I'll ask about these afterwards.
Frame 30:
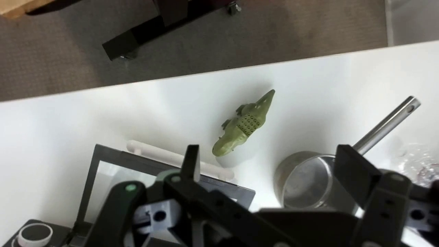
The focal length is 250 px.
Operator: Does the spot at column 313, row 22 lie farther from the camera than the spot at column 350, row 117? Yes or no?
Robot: yes
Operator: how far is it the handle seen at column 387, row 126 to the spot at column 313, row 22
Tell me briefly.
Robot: Around 914 millimetres, point to point.
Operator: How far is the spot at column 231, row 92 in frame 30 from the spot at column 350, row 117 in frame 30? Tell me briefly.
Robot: Around 259 millimetres.
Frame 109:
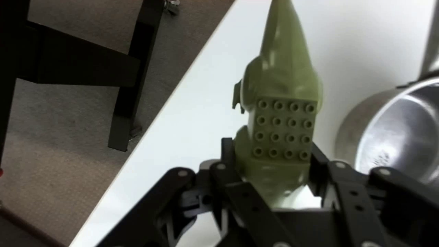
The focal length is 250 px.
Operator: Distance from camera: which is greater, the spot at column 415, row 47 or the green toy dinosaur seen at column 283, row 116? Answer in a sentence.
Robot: The spot at column 415, row 47 sits farther back.
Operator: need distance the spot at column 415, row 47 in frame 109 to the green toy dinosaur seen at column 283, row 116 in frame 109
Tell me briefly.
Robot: Best guess: 257 millimetres.
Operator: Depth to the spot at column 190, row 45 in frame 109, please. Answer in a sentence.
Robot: It's roughly 983 millimetres from the lens.
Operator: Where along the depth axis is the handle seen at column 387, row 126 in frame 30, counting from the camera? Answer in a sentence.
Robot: I'd estimate 453 millimetres.
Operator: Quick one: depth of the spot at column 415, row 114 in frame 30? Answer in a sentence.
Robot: It's about 549 millimetres away.
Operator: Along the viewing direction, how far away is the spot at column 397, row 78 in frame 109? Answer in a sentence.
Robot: It's 292 millimetres away.
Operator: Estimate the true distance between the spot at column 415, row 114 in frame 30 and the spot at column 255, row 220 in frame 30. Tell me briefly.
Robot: Roughly 625 millimetres in a straight line.
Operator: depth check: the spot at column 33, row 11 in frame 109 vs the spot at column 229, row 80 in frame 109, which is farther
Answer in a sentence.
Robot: The spot at column 33, row 11 in frame 109 is farther.
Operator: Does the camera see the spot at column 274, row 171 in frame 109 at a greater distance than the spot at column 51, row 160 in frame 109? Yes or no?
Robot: no
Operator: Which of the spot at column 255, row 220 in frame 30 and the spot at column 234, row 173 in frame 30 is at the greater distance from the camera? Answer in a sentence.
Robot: The spot at column 234, row 173 in frame 30 sits farther back.
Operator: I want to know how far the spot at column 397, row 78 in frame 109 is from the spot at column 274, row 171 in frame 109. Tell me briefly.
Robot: About 250 millimetres, straight-line.
